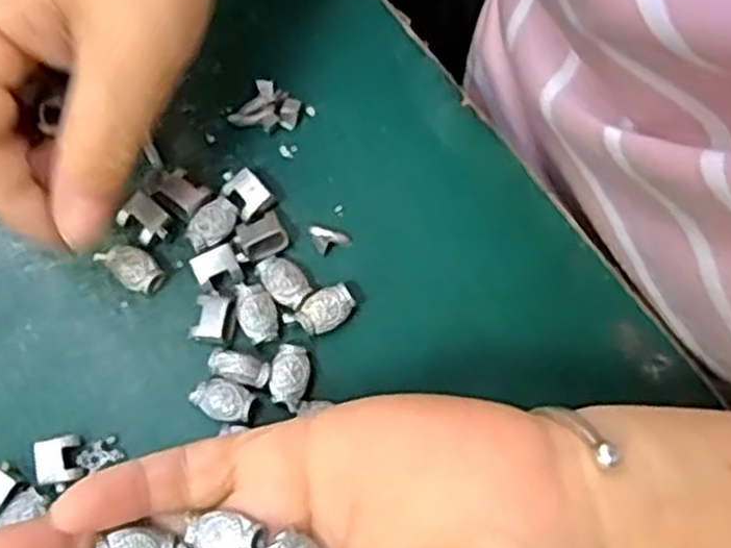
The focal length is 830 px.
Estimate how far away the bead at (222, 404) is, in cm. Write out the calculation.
Endpoints: (189, 394), (251, 414)
Real size ≈ 2.1 cm
Apparent size = sqrt((251 - 189)^2 + (414 - 394)^2) = 65 px
Depth = focal length * real size / apparent size = 830 * 2.1 / 65 = 26.8 cm
